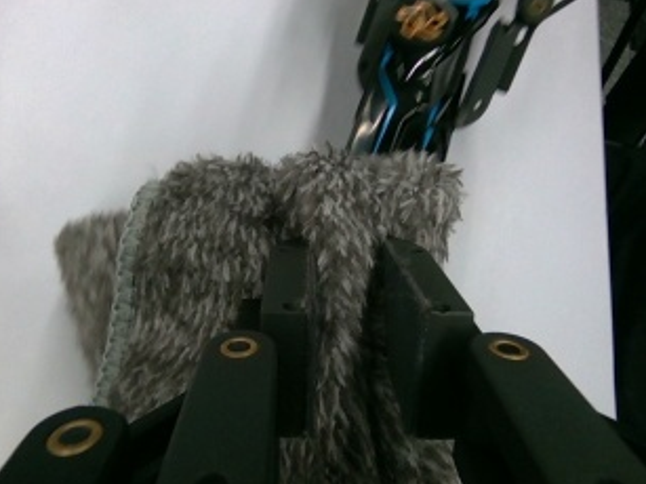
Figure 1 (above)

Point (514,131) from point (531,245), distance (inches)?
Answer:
Approximately 2.2 in
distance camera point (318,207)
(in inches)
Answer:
Approximately 3.6 in
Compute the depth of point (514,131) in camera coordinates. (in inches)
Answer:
Approximately 8.7 in
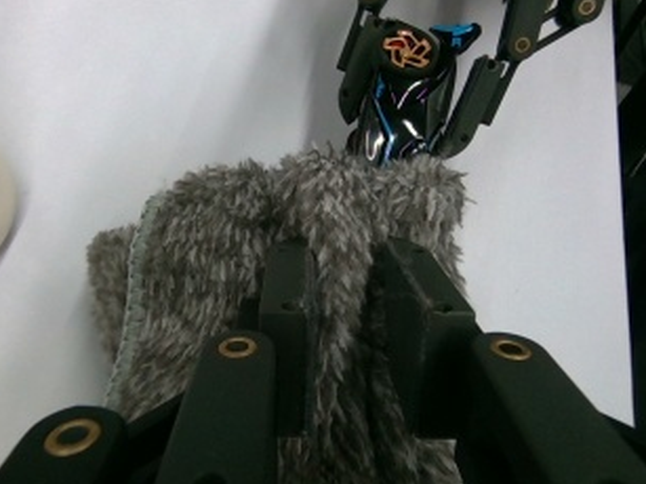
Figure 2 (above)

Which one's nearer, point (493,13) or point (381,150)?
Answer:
Point (381,150)
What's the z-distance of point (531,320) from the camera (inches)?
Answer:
Approximately 7.8 in
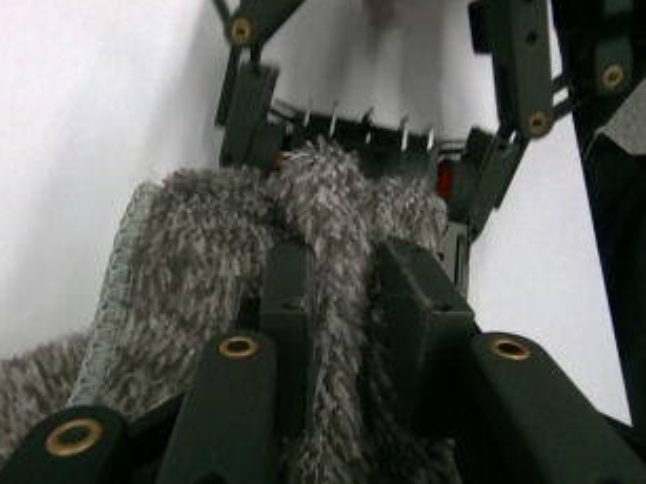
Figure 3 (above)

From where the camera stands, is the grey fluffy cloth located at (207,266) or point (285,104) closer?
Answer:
The grey fluffy cloth located at (207,266)
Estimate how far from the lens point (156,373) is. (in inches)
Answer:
Approximately 3.5 in
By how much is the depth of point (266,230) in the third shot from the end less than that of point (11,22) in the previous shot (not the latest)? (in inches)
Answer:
4.6 in
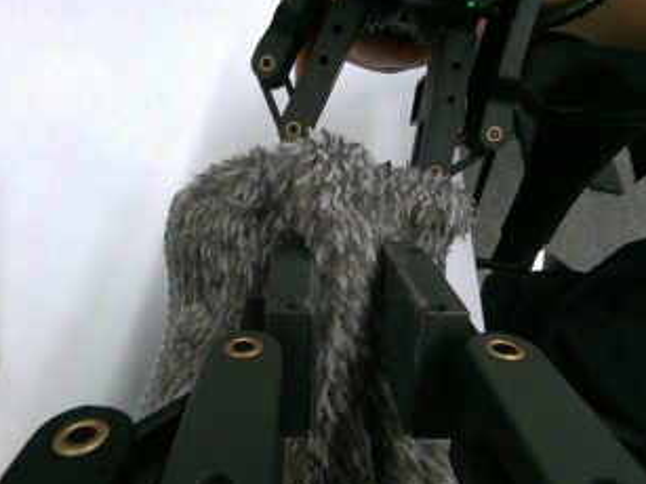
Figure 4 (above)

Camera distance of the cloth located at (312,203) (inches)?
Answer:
Approximately 3.9 in
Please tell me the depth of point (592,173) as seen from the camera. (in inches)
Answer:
Approximately 18.8 in
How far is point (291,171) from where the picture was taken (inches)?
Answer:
Approximately 4.0 in
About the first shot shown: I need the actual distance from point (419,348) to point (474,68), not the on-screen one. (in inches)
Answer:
Approximately 6.0 in
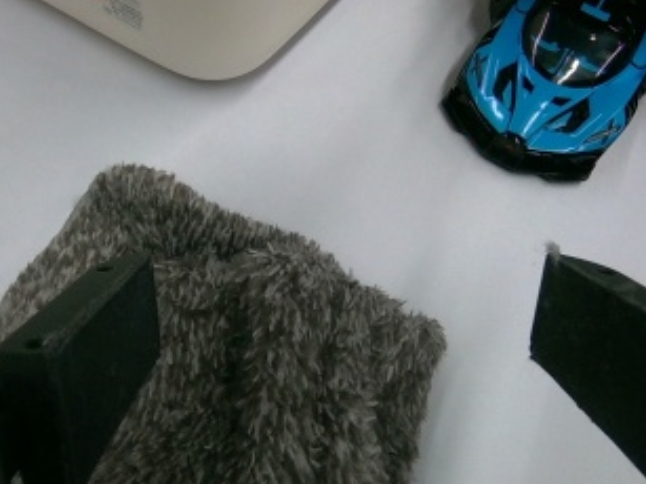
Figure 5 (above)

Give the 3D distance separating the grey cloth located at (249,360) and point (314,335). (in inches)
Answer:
Approximately 0.7 in
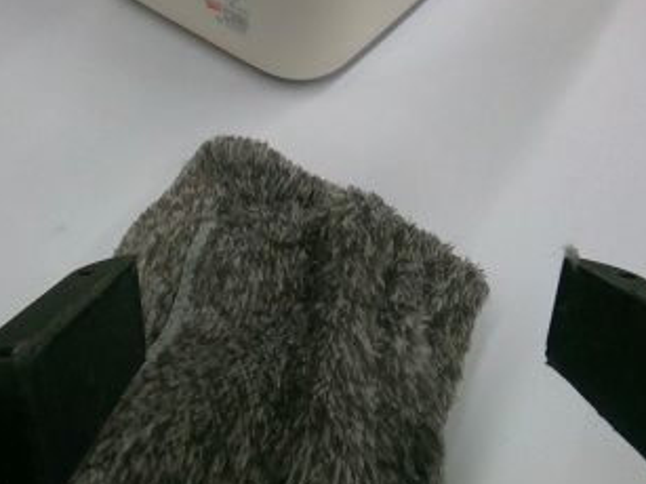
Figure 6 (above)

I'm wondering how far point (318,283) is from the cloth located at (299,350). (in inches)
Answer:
Approximately 0.9 in
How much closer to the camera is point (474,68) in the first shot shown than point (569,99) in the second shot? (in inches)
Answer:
2.3 in
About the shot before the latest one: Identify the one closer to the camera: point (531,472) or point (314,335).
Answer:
Point (314,335)
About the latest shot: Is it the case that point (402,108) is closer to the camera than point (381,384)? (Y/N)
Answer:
N
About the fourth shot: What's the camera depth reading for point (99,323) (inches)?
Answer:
Approximately 9.6 in
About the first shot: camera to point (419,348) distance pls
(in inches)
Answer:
Approximately 2.8 in
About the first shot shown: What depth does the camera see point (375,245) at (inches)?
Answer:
Approximately 3.7 in
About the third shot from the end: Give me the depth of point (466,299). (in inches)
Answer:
Approximately 11.4 in
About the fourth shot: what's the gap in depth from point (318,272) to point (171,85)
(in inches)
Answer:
Approximately 10.3 in
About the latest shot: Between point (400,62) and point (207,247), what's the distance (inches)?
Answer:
Approximately 6.2 in
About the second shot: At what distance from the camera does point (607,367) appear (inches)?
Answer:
Approximately 7.8 in
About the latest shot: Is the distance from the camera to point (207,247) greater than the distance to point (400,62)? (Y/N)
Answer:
N
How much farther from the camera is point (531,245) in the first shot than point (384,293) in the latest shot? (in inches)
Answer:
2.4 in
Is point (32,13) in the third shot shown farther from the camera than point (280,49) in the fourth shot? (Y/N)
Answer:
Y
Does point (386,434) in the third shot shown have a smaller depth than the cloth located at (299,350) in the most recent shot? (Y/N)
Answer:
Y
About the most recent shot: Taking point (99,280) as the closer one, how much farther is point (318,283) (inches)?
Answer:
Approximately 2.5 in
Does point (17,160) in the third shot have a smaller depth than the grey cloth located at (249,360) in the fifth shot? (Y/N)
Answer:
N
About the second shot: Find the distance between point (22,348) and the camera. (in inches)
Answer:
Approximately 6.5 in
